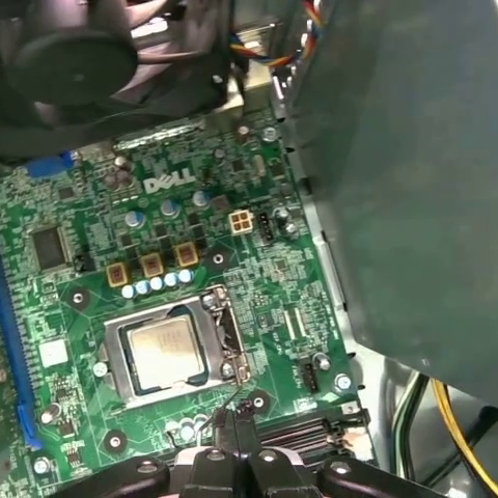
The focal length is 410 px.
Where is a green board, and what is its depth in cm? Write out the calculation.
Position in the image: (273, 279)
Opposite edges: (20, 334), (314, 249)
Apparent size = sqrt((314 - 20)^2 + (334 - 249)^2) = 306 px
Physical size: about 15.8 cm
Depth = focal length * physical size / apparent size = 410 * 15.8 / 306 = 21.2 cm
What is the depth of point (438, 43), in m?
0.091
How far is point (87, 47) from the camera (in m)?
0.108
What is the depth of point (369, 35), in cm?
11.9
